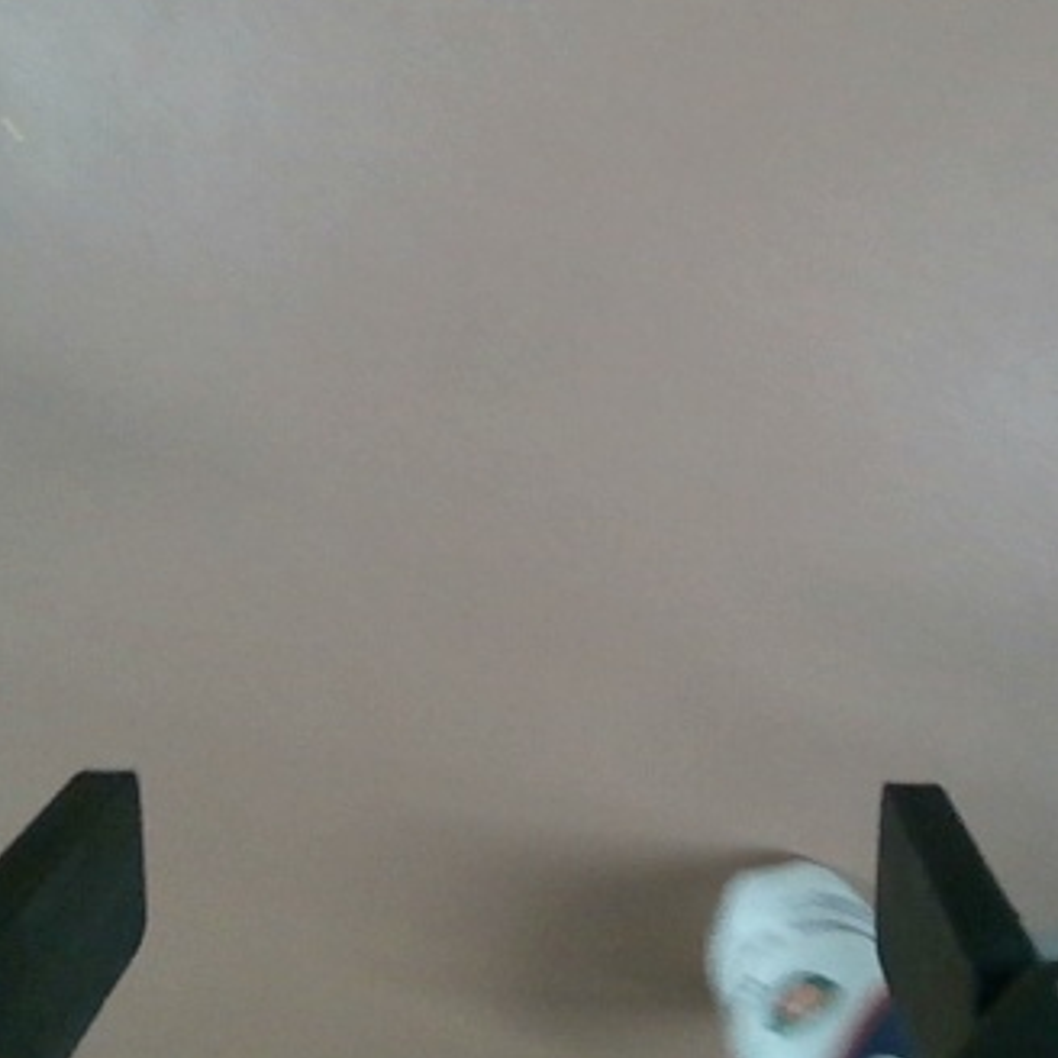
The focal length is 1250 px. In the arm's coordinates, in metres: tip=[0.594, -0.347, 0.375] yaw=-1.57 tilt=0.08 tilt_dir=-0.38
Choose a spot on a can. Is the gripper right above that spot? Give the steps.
Can: pixel (788, 998)
Where the gripper would land: (543, 512)
Error right in the picture ≈ 0.085 m
Error up in the picture ≈ -0.164 m
Picture right, in the arm's axes = (cos(yaw), sin(yaw)) = (cos(-1.57), sin(-1.57)) = (0.001, -1.000)
Picture up, in the arm's axes = (-sin(yaw), cos(yaw)) = (1.000, 0.001)
Move = error right * picture right + error up * picture up = 0.085 * (0.001, -1.000) + (-0.164) * (1.000, 0.001) = (-0.164, -0.085) m
New position = tip + move = (0.594, -0.347) + (-0.164, -0.085) = (0.430, -0.432) m
Distance to move = sqrt((-0.164)^2 + (-0.085)^2) = 0.185 m
Lined up (within 0.02 m)? 0.185 >= 0.02, so no
